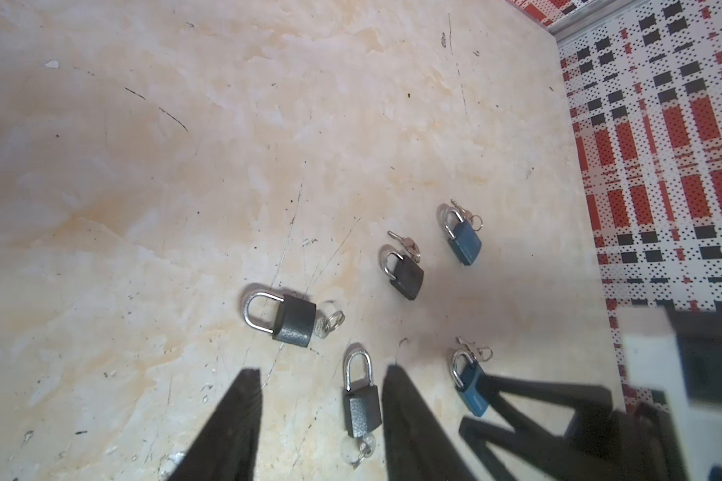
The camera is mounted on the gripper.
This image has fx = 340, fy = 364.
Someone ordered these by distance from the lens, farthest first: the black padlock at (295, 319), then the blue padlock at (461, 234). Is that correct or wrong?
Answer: Wrong
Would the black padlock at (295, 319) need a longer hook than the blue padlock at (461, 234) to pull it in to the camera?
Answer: No
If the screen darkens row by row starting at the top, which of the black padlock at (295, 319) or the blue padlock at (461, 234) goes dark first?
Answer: The blue padlock
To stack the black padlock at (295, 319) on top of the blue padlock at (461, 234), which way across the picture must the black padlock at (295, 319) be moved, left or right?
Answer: Right
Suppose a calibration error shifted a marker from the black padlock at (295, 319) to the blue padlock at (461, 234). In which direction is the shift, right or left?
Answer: Right
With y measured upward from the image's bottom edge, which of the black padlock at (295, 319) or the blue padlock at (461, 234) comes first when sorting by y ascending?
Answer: The black padlock
